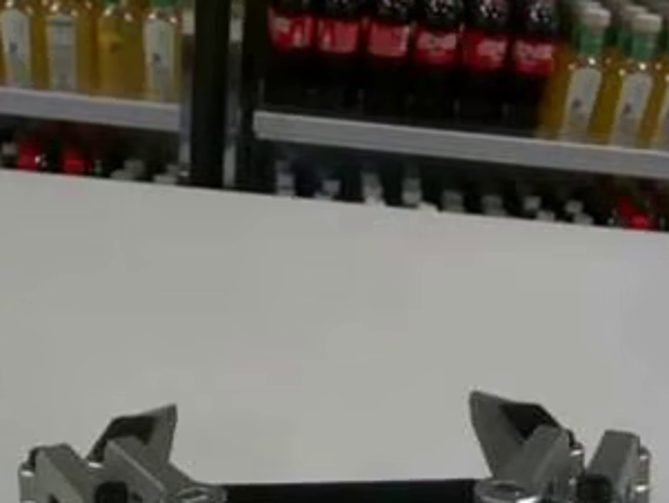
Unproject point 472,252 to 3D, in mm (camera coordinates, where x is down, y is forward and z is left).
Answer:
(1, 576, -106)

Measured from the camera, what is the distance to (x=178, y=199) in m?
0.601

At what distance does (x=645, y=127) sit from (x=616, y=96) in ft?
0.239

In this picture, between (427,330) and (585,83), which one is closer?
(427,330)

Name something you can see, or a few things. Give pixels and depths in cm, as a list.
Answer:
- table [325, 430]: 37.0 cm

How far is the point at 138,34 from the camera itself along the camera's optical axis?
3.538 ft

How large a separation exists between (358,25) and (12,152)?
646mm

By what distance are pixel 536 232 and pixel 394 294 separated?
180 mm

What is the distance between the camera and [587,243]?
61.4 centimetres

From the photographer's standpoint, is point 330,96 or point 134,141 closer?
point 330,96

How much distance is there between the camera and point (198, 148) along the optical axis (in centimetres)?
102.3

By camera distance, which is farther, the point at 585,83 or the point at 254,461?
the point at 585,83

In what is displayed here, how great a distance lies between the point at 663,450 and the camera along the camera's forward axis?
1.272 ft

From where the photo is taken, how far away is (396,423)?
1.255 feet

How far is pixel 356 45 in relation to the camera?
107.7 cm

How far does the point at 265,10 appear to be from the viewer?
1070 mm

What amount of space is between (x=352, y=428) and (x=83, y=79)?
0.891 metres

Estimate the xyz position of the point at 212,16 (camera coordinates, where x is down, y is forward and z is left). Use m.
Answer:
(-0.304, 0.955, 0.160)
